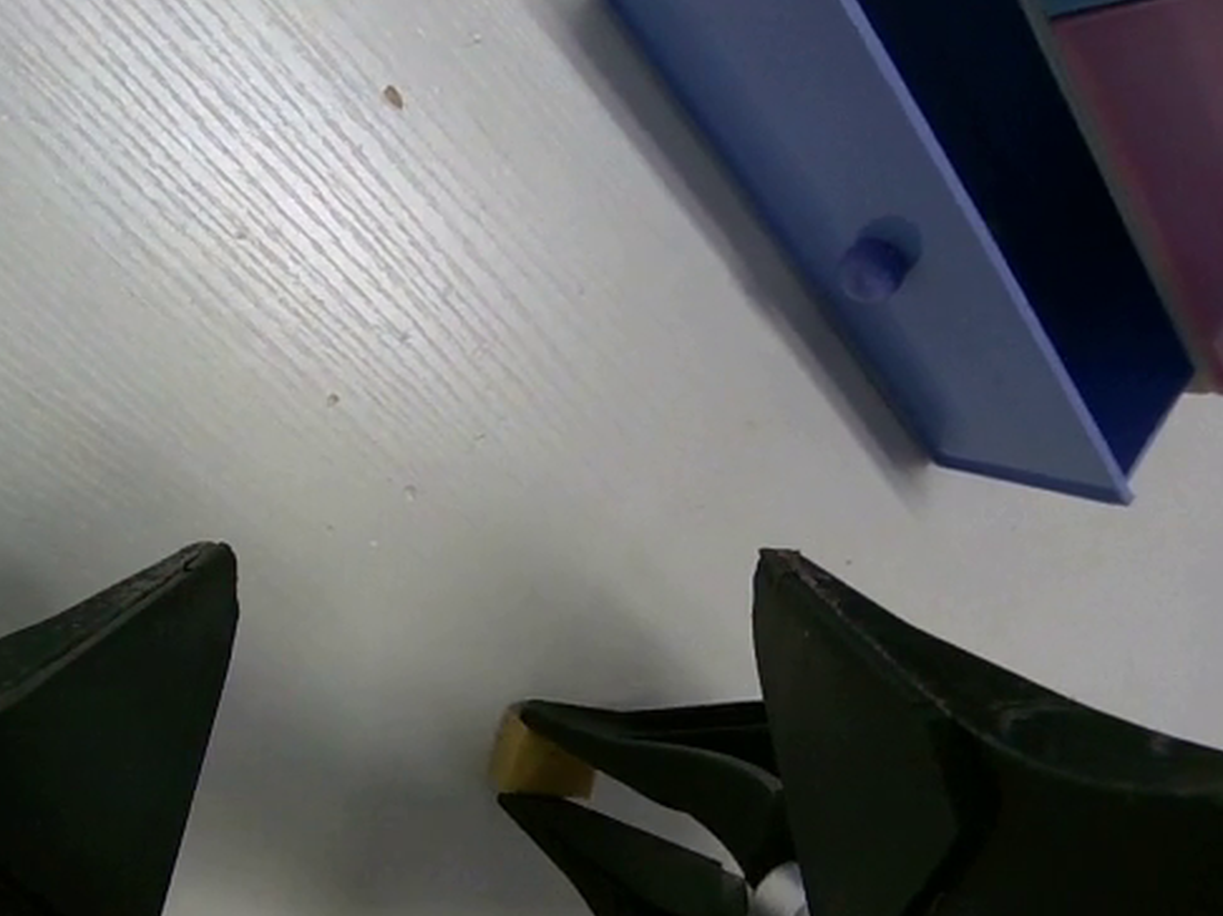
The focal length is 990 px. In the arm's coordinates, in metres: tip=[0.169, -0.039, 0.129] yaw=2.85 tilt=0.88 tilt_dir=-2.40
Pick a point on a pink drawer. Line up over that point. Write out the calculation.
Pink drawer: pixel (1211, 89)
Going straight down, the gripper lands at: (255, 456)
Error right in the picture ≈ 0.206 m
Error up in the picture ≈ 0.091 m
Picture right, in the arm's axes = (cos(yaw), sin(yaw)) = (cos(2.85), sin(2.85)) = (-0.958, 0.287)
Picture up, in the arm's axes = (-sin(yaw), cos(yaw)) = (-0.287, -0.958)
Move = error right × picture right + error up × picture up = 0.206 × (-0.958, 0.287) + 0.091 × (-0.287, -0.958) = (-0.223, -0.028) m
New position = tip + move = (0.169, -0.039) + (-0.223, -0.028) = (-0.054, -0.067) m
Length of the move = √((-0.223)² + (-0.028)²) = 0.225 m
Already lined up (within 0.02 m)? 0.225 ≥ 0.02, so no
